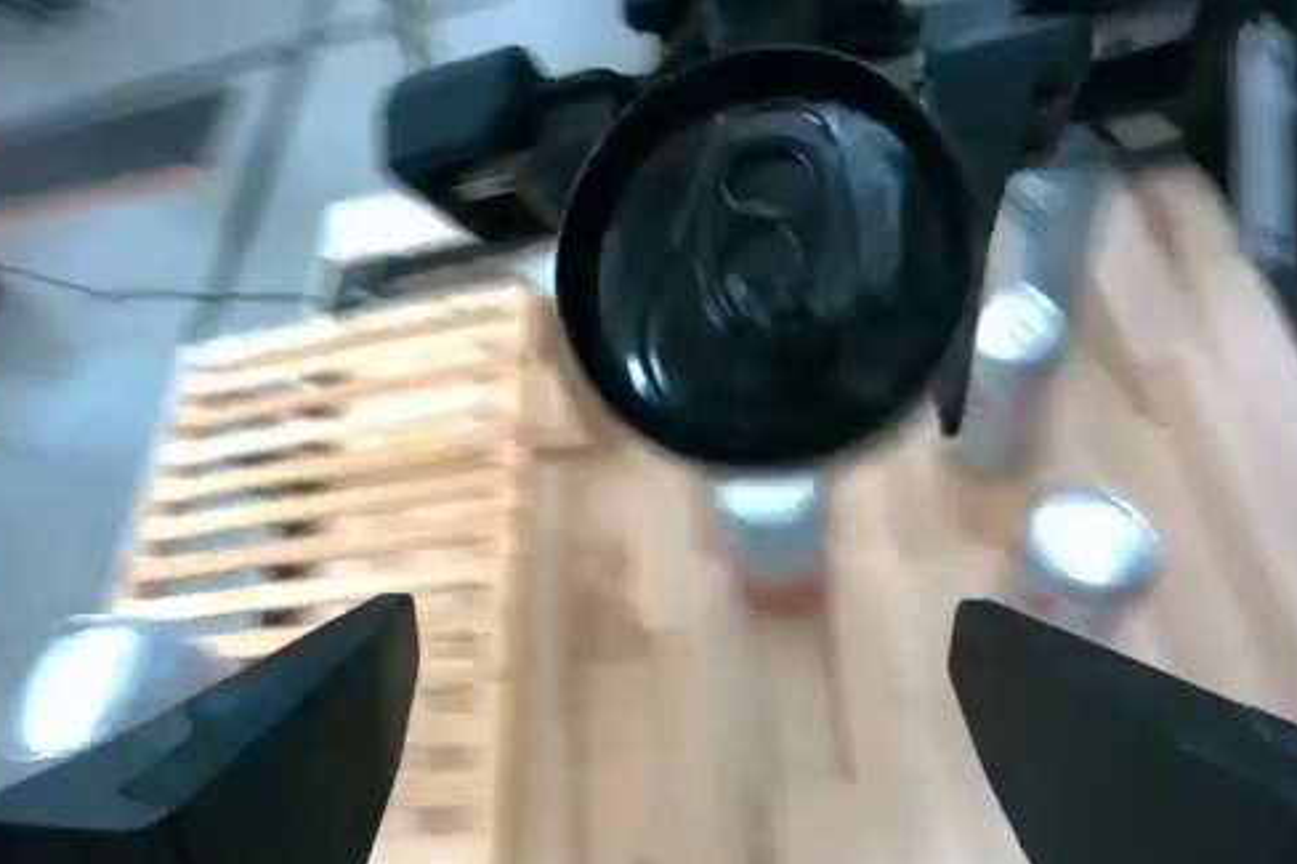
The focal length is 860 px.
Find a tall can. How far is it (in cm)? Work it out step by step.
Location: (769, 506)
Endpoints: (724, 542), (825, 542)
Size in the image = 825 - 724 = 101 px
Actual size ≈ 5.7 cm
Distance = focal length · actual size / size in the image = 860 · 5.7 / 101 = 48.5 cm
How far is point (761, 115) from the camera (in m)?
0.111
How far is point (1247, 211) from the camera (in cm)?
59.2
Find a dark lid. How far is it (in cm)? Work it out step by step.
Location: (764, 237)
Endpoints: (576, 354), (952, 167)
Size in the image = √((952 - 576)² + (354 - 167)²) = 420 px
Actual size ≈ 5.4 cm
Distance = focal length · actual size / size in the image = 860 · 5.4 / 420 = 11.1 cm
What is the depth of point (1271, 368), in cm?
54.9
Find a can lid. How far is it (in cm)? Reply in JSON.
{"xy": [1093, 543], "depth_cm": 40.5}
